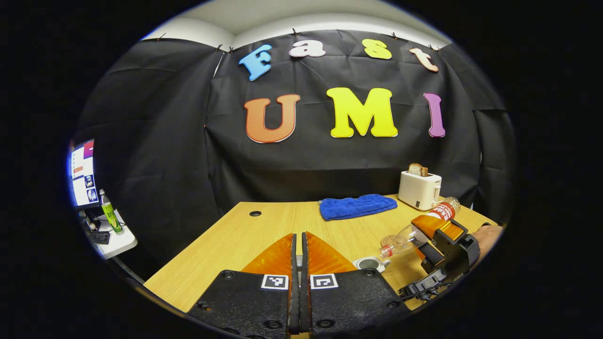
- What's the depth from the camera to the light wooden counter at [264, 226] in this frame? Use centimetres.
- about 50.5 centimetres
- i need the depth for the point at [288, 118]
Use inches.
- about 28.3 inches
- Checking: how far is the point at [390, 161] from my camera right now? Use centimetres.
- about 64.6 centimetres
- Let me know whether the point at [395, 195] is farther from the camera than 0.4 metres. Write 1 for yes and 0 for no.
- 1
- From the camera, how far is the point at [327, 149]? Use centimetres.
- about 69.8 centimetres
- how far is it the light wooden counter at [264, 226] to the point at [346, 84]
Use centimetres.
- about 84.1 centimetres
